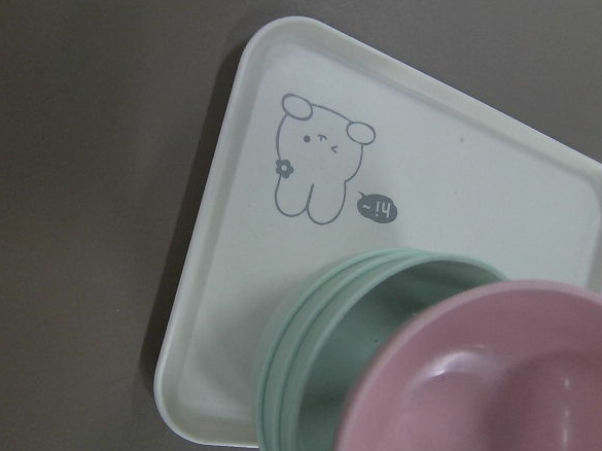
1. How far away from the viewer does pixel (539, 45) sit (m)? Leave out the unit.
0.328
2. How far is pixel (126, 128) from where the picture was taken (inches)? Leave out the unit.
8.8
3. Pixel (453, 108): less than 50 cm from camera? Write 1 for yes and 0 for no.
1
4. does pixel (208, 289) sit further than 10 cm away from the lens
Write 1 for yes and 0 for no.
1
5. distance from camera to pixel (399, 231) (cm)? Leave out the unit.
29.0
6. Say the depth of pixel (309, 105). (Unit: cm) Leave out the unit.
26.0
